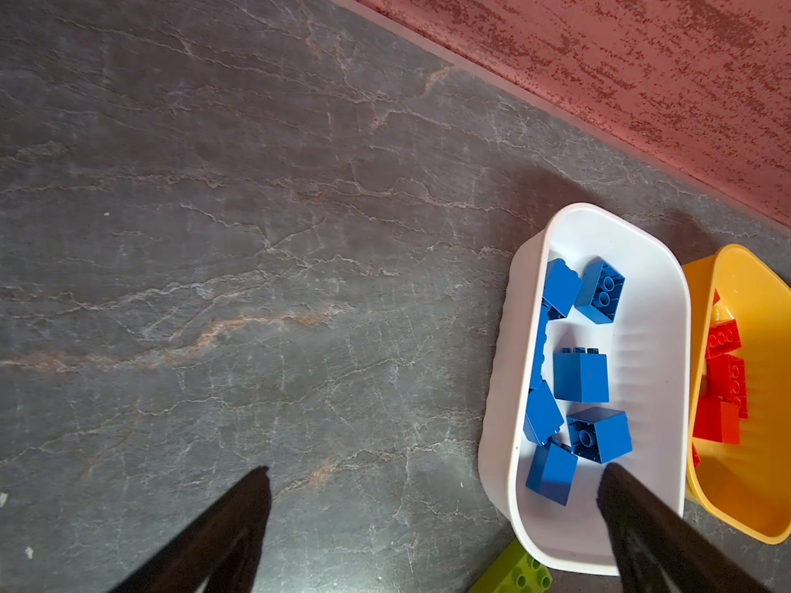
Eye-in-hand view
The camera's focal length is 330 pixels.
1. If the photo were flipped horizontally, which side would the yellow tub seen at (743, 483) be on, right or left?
left
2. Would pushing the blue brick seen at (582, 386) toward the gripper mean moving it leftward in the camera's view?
yes
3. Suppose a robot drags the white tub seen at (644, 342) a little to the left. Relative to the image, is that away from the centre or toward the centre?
toward the centre
